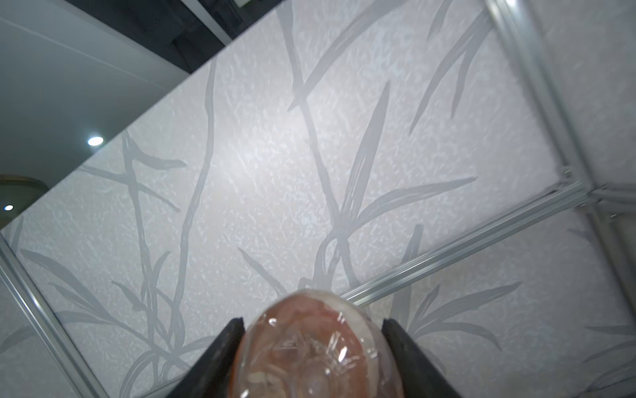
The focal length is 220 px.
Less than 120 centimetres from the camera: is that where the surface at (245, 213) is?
yes
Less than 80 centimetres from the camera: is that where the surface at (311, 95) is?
yes
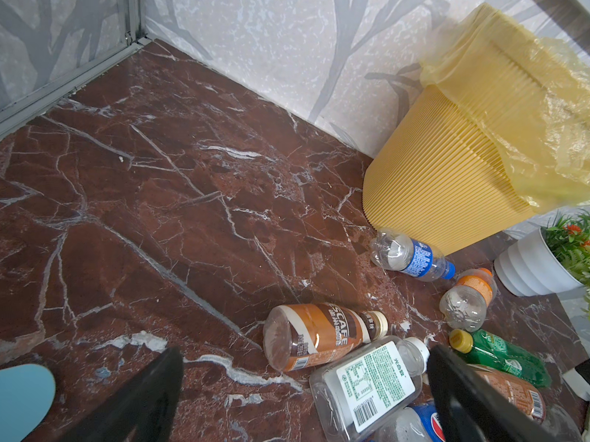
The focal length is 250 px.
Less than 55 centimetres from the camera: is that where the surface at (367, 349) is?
yes
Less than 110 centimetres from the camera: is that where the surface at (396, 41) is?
yes
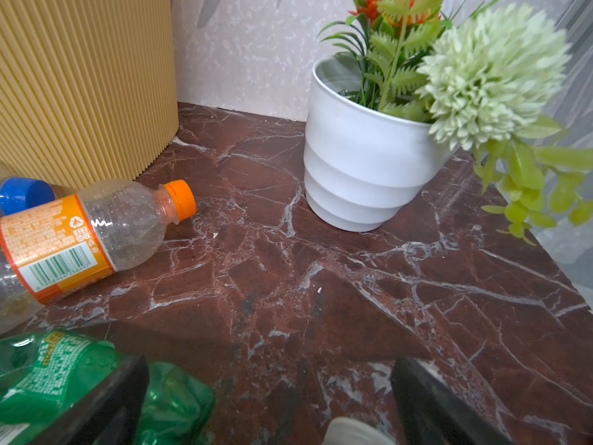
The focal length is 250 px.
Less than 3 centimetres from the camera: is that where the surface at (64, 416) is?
no
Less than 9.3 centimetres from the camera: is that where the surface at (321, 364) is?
no
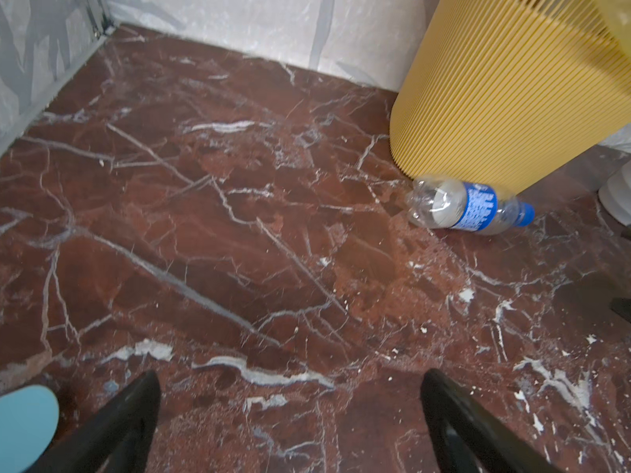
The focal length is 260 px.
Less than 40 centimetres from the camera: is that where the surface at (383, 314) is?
yes
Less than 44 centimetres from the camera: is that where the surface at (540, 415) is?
yes
